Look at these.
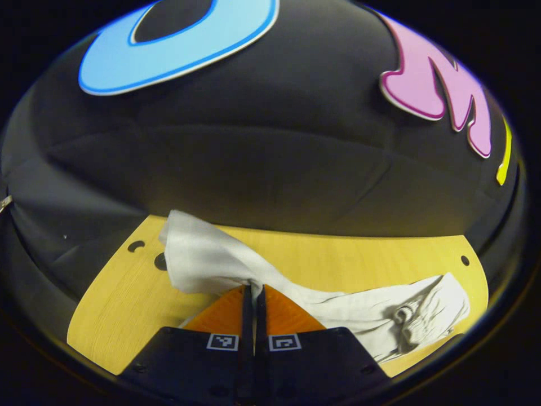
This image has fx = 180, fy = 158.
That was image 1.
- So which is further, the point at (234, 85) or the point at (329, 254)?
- The point at (329, 254)
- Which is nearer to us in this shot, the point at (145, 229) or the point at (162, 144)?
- The point at (162, 144)
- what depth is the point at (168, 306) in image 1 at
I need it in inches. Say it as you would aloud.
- Eight inches
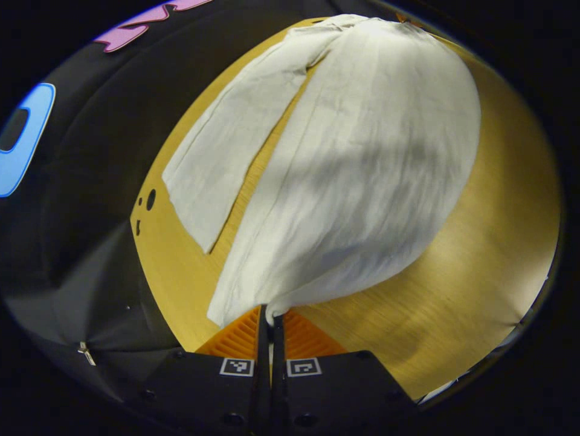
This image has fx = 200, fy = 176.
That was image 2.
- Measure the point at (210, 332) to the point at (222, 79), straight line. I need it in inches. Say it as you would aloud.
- Twenty-three inches
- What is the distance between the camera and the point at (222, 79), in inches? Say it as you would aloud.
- Fourteen inches
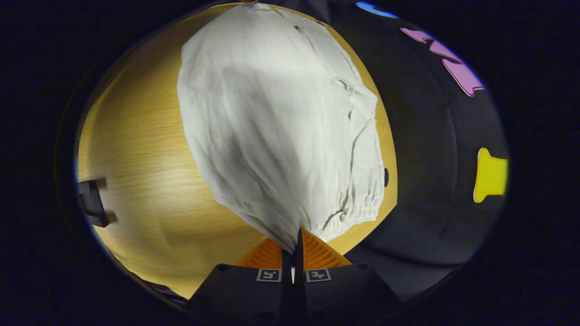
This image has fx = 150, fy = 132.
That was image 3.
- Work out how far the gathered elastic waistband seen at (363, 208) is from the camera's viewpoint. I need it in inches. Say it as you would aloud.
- Nine inches
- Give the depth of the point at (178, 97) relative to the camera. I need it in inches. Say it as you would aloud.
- Four inches
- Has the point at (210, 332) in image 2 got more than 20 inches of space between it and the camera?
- No
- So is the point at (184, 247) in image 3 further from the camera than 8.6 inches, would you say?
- No
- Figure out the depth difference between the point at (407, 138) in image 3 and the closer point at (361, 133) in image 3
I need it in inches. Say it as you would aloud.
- Five inches
